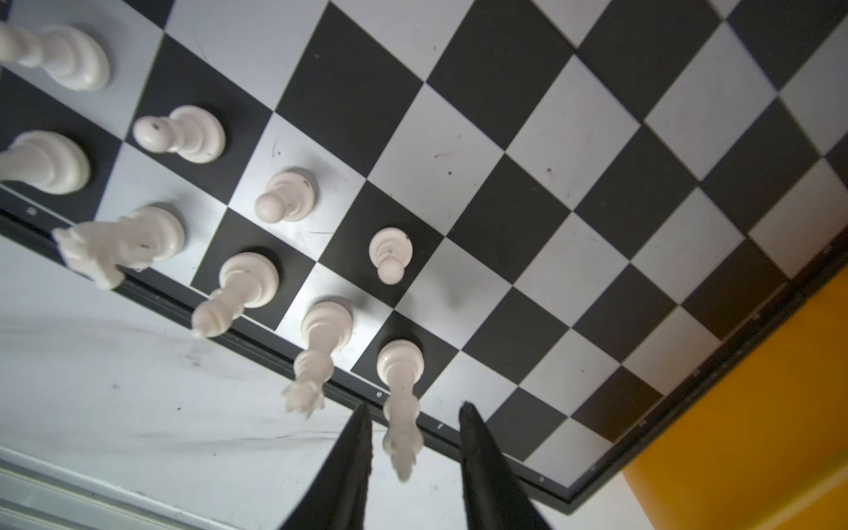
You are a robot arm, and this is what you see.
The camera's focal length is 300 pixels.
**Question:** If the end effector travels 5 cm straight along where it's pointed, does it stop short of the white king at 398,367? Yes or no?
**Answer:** No.

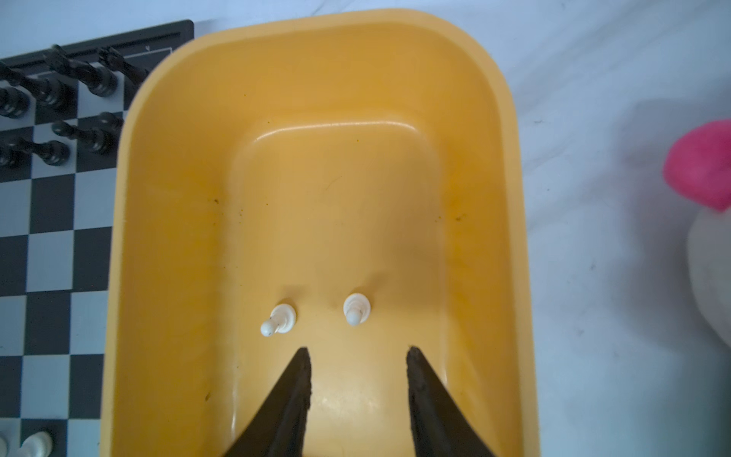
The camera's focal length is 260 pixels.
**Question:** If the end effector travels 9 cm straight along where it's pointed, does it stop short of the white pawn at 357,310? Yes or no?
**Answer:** No.

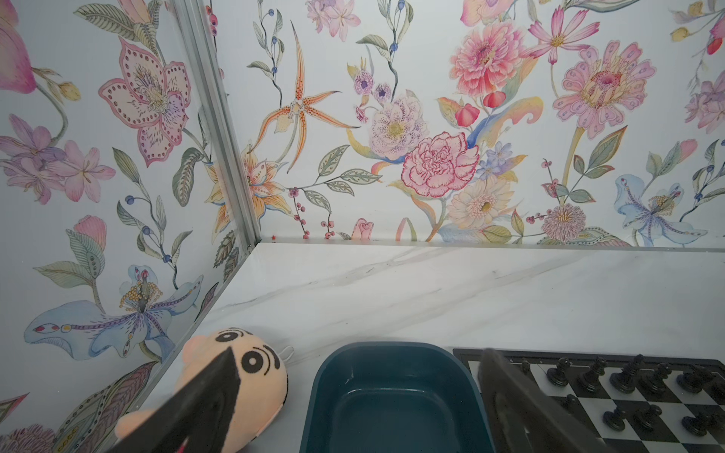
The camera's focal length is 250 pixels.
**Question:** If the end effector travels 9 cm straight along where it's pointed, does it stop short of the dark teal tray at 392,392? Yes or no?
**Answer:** Yes.

